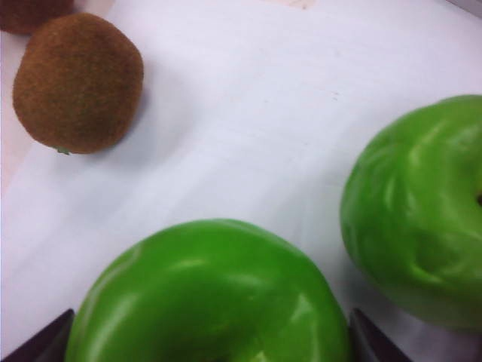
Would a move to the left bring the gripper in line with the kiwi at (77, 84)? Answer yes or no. yes
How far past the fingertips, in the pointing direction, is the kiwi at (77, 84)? Something like 9.3 cm.
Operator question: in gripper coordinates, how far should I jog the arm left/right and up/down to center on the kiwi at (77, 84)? Move 7.0 cm left and 3.6 cm up.
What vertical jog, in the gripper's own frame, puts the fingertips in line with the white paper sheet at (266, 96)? It's 2.1 cm up in the gripper's frame.
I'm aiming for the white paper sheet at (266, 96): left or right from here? Right!
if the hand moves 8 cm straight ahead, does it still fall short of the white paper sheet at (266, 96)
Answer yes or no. yes
